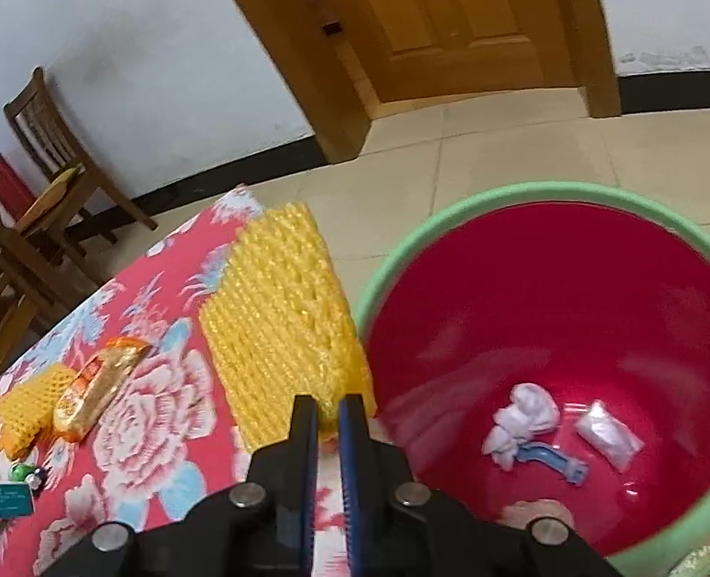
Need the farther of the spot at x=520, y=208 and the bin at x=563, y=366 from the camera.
The bin at x=563, y=366 is further.
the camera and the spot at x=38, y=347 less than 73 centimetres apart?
Yes
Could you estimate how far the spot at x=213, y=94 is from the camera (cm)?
The spot at x=213, y=94 sits about 140.3 centimetres away.
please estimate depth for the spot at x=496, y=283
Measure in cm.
It's 32.1 centimetres away.
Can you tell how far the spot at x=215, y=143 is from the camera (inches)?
That's 62.2 inches.
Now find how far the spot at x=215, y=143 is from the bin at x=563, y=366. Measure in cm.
approx 152.5 centimetres
